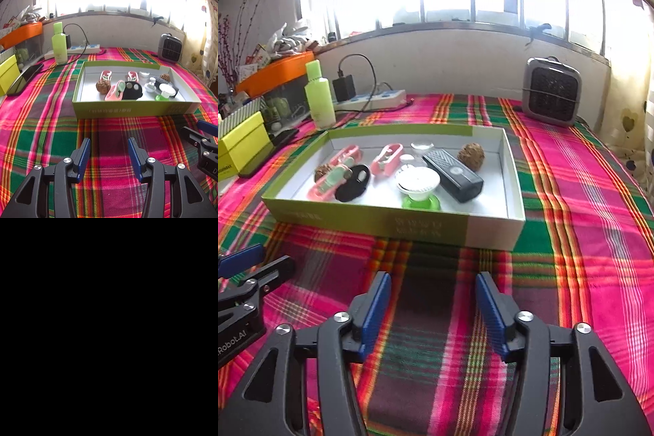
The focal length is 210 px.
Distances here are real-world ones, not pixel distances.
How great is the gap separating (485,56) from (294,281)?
0.641m

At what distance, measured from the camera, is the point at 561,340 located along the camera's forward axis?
0.202 feet

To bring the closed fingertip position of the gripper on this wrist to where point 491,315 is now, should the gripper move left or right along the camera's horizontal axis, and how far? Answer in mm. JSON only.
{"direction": "right", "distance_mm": 27}

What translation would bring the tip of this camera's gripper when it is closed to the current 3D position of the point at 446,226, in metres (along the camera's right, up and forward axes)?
(0.010, 0.035, 0.011)

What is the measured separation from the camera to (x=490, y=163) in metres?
0.227

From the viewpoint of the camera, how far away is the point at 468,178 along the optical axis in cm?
17.3

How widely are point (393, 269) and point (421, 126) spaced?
0.174 meters

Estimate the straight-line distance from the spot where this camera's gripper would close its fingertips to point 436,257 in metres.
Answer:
0.024

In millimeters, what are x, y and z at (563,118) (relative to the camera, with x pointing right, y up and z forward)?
(247, 195, 311)

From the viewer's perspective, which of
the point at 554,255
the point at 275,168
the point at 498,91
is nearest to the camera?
the point at 554,255

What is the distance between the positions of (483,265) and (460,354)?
64mm

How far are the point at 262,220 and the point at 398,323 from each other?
0.688 feet

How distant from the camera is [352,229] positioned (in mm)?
162

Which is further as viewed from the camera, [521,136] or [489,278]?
[521,136]

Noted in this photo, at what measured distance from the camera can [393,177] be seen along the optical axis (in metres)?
0.216

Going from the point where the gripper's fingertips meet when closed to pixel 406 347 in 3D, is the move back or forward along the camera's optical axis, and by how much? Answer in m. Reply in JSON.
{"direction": "back", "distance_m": 0.022}

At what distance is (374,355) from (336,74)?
750mm

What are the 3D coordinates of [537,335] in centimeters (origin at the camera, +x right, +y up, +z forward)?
(3.9, -4.4, 6.2)

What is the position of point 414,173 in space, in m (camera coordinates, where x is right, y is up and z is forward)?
(-0.017, 0.036, 0.164)

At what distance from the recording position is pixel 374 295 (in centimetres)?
9.1

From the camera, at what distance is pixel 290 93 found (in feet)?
1.368

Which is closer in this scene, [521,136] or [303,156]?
[303,156]

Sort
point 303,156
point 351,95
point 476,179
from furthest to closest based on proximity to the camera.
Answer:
1. point 351,95
2. point 303,156
3. point 476,179

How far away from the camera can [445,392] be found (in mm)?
86

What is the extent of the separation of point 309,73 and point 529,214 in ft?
1.432

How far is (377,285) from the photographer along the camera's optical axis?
99 millimetres

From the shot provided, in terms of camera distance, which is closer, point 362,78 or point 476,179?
point 476,179
